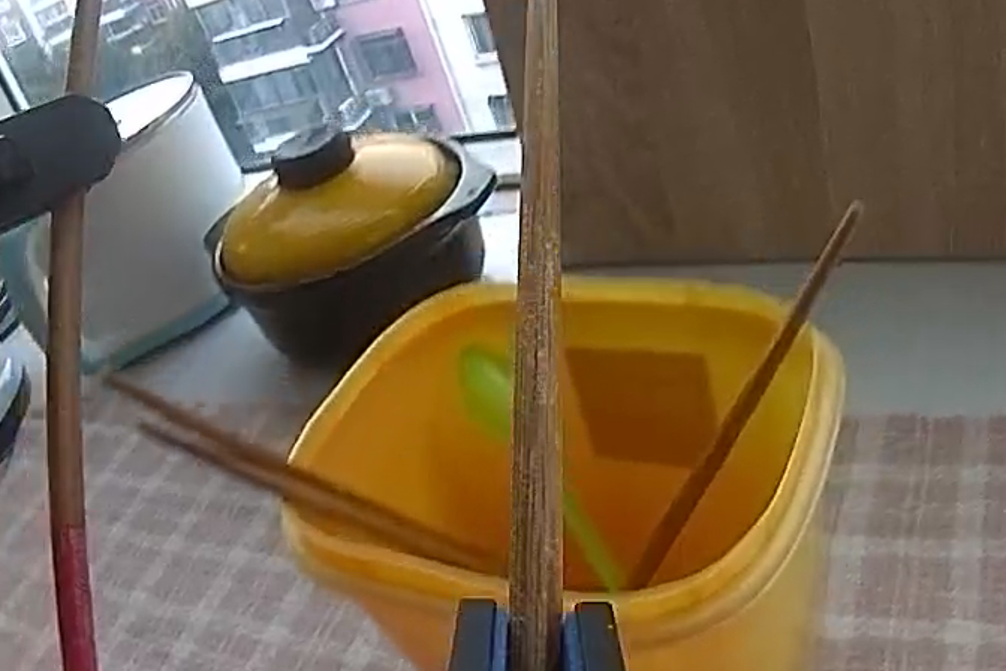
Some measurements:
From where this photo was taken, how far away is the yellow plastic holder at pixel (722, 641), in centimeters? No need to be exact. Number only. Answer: 20
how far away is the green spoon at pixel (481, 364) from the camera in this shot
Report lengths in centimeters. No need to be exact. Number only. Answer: 31
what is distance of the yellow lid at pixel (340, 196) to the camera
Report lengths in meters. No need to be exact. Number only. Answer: 0.50
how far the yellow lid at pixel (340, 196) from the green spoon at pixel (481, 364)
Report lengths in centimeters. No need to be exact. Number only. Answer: 24
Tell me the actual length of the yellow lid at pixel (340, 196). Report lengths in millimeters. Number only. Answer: 144
